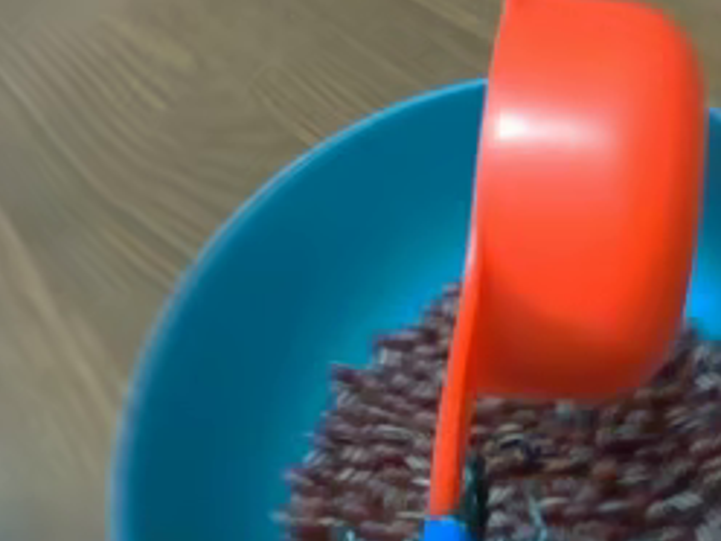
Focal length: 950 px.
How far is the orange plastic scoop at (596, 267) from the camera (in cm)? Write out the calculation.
Actual size ≈ 3.0 cm
Opposite edges: (469, 248), (687, 281)
Size in the image = sqrt((687 - 469)^2 + (281 - 248)^2) = 220 px
Distance from the camera = focal length * actual size / size in the image = 950 * 3.0 / 220 = 13.0 cm
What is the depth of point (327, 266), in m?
0.27
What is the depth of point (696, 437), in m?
0.23
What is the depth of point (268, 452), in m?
0.26
